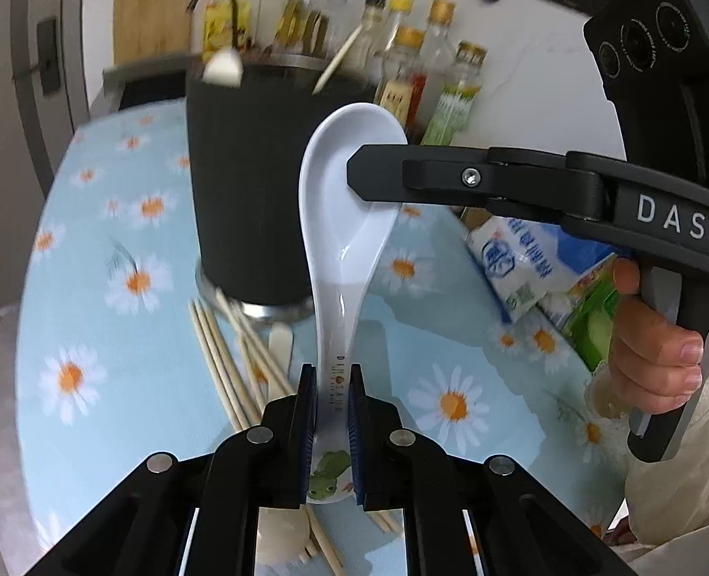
Less than 60 mm between the lens and the white spoon seen at (342, 238)?
nope
distance the black holder seen at (248, 196) and the spot at pixel (238, 405)
Measure in mm.
122 mm
Looking at this photo, what's the depth of the black holder seen at (248, 196) in mm?
152 mm
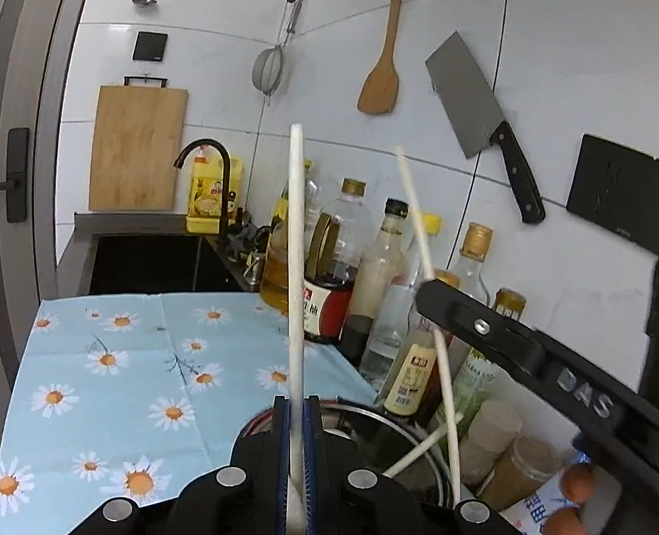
Less than 400 mm between the lens and the sink seen at (155, 266)?
nope
distance the daisy-print cloth seen at (120, 372) and the white spoon seen at (296, 254)
Measure in mm.
364 mm
Looking at this photo, what's the depth of the dark round utensil holder seen at (390, 454) in mm?
188 mm
